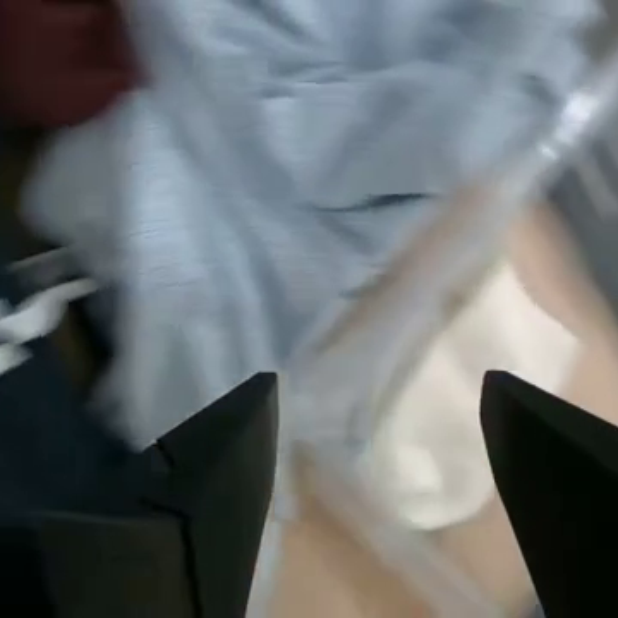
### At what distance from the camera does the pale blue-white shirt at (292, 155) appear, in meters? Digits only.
0.244

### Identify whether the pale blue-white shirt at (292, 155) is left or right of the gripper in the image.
left

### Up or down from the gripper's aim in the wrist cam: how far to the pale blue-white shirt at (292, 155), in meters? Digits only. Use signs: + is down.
-0.032

